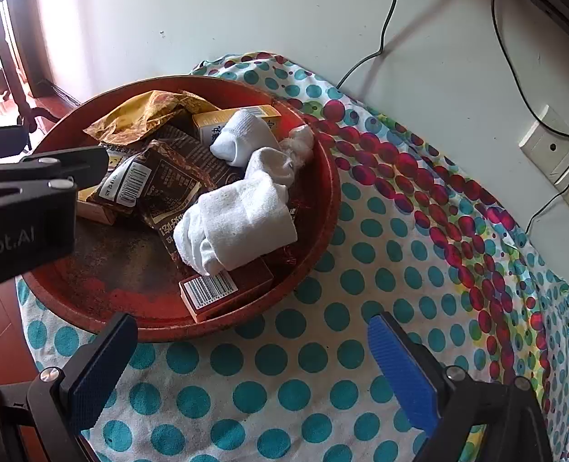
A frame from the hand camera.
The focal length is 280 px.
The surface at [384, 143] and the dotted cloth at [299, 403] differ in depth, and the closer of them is the dotted cloth at [299, 403].
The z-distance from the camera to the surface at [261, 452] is 6 in.
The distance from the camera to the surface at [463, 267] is 11 in.
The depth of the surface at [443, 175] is 15 in.
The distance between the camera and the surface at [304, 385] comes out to 7 in.
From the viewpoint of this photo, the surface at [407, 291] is 10 in away.
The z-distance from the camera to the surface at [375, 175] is 13 in.
